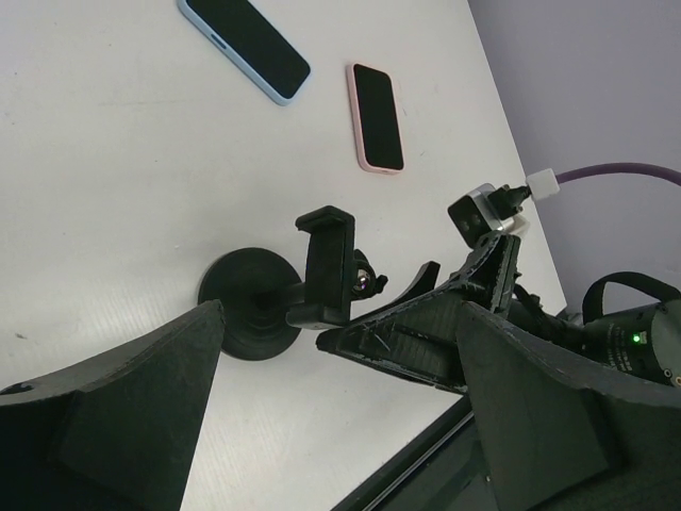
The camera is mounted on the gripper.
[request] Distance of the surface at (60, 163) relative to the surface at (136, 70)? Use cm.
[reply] approx. 11.7 cm
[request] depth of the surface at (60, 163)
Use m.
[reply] approx. 0.337 m
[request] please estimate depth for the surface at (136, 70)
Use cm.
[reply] approx. 38.8 cm
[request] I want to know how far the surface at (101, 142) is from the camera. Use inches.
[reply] approx. 14.1 in
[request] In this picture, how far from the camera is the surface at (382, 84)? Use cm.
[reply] approx. 58.2 cm
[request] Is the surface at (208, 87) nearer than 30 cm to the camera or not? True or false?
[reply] false
